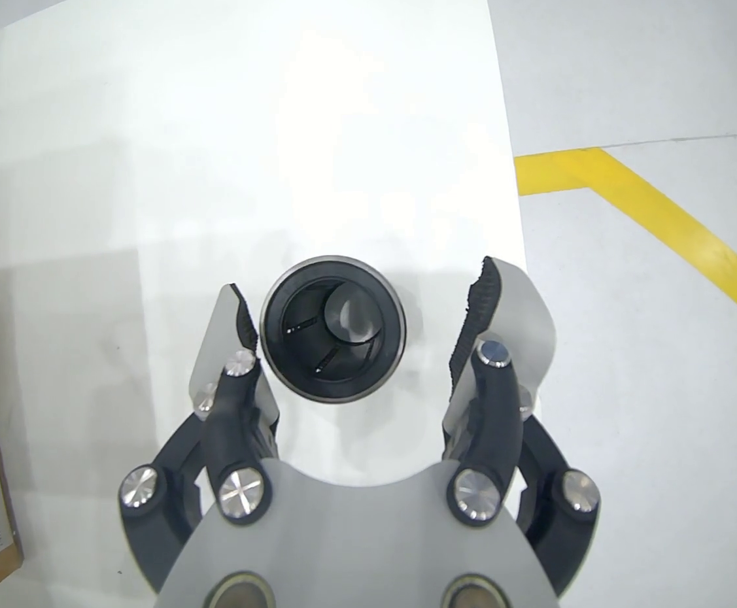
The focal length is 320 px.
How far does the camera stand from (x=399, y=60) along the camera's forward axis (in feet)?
0.529

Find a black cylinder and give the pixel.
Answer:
(331, 329)

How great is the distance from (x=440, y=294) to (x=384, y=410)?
0.071m

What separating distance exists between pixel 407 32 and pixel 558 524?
0.728 feet

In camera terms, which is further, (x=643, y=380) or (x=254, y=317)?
(x=643, y=380)

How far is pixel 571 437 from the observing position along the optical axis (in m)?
0.738

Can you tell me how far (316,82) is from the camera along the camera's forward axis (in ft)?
0.549

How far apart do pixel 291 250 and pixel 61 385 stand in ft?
0.586

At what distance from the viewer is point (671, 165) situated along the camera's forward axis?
0.681 meters

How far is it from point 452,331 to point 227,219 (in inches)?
5.63

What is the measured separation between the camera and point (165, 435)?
0.193 m

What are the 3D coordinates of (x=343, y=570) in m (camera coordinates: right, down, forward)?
(-0.004, 0.043, 0.052)

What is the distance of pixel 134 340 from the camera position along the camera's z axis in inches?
7.50

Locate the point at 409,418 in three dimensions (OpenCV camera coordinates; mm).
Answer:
(21, 63, 176)

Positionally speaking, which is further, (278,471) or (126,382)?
(126,382)

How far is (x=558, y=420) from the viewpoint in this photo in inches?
29.14

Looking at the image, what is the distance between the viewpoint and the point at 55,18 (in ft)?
0.594
